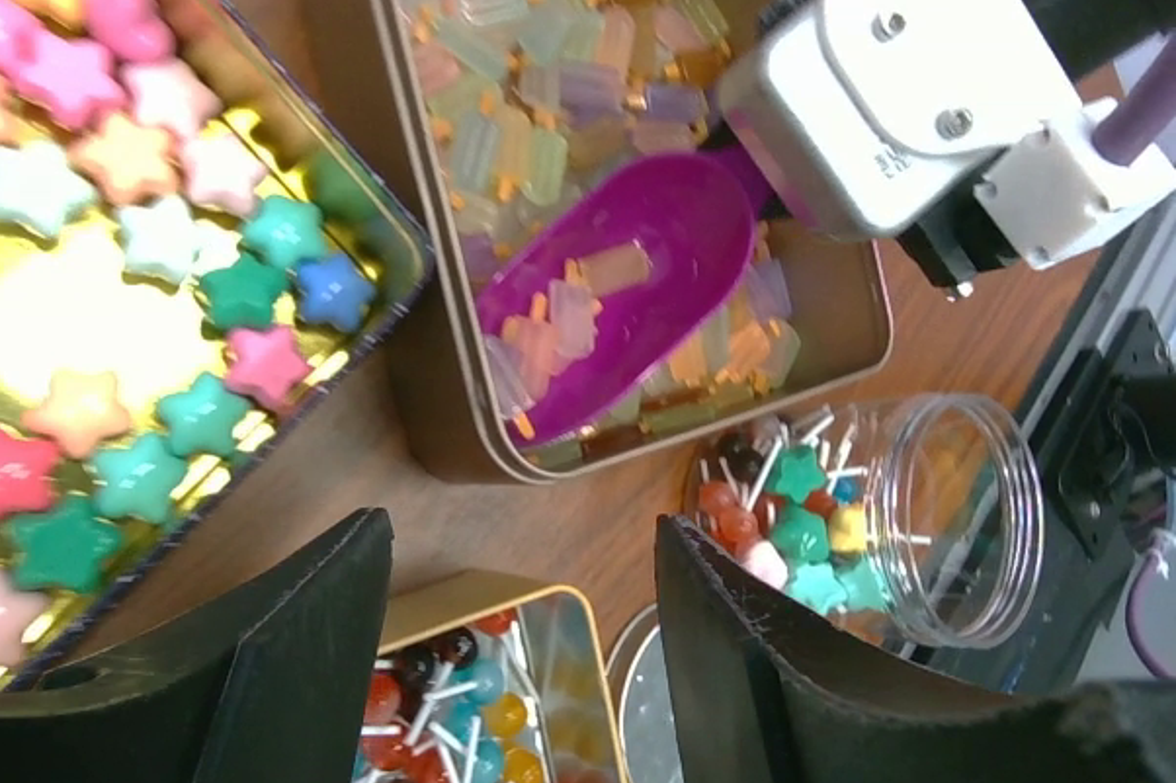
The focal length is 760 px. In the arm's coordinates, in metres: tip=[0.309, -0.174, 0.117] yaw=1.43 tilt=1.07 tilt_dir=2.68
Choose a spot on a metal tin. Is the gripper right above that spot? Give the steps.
Metal tin: at (444, 389)
Where the gripper would land: (378, 520)
Error right in the image ≈ 0.011 m
Error up in the image ≈ 0.037 m
Image right, in the arm's axes = (cos(yaw), sin(yaw)) = (cos(1.43), sin(1.43)) = (0.140, 0.990)
Image up, in the arm's axes = (-sin(yaw), cos(yaw)) = (-0.990, 0.140)
Move = error right * image right + error up * image up = 0.011 * (0.140, 0.990) + 0.037 * (-0.990, 0.140) = (-0.035, 0.016) m
New position = tip + move = (0.309, -0.174) + (-0.035, 0.016) = (0.274, -0.158) m
Distance to move = sqrt((-0.035)^2 + 0.016^2) = 0.038 m
Lined up (within 0.02 m)? 0.038 >= 0.02, so no
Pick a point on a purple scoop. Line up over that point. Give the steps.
Purple scoop: at (674, 204)
Where the gripper would land: (378, 520)
Error right in the image ≈ 0.095 m
Error up in the image ≈ 0.110 m
Image right, in the arm's axes = (cos(yaw), sin(yaw)) = (cos(1.43), sin(1.43)) = (0.140, 0.990)
Image up, in the arm's axes = (-sin(yaw), cos(yaw)) = (-0.990, 0.140)
Move = error right * image right + error up * image up = 0.095 * (0.140, 0.990) + 0.110 * (-0.990, 0.140) = (-0.096, 0.109) m
New position = tip + move = (0.309, -0.174) + (-0.096, 0.109) = (0.213, -0.065) m
Distance to move = sqrt((-0.096)^2 + 0.109^2) = 0.145 m
Lined up before moving (within 0.02 m)? 0.145 >= 0.02, so no
